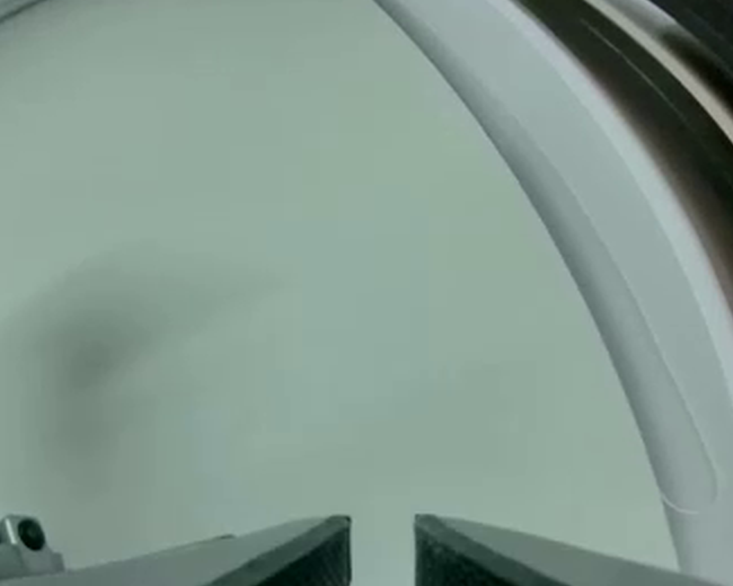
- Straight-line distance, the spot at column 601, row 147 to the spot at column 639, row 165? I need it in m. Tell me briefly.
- Somewhere around 0.063 meters.
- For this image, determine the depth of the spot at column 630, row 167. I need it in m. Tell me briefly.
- Around 0.415 meters.
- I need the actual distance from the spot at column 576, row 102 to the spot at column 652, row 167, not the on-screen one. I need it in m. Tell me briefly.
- They're about 0.152 meters apart.
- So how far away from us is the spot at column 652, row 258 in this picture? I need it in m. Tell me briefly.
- I'd say 0.416 meters.
